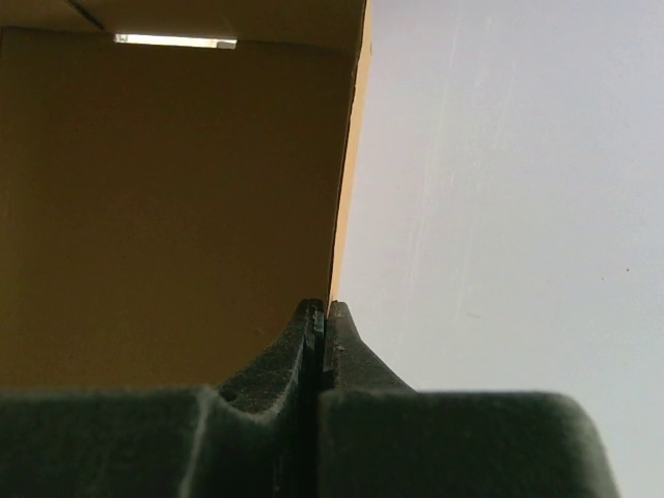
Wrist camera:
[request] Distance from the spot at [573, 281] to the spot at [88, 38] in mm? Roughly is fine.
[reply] 572 millimeters
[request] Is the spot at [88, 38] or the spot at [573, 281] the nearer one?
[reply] the spot at [88, 38]
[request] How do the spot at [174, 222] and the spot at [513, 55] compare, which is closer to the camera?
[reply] the spot at [174, 222]
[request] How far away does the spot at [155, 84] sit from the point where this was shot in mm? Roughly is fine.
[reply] 206 millimeters
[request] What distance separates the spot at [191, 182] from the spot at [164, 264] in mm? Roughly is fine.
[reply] 39 millimeters
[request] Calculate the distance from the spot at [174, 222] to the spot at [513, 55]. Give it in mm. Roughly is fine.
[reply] 538 millimeters
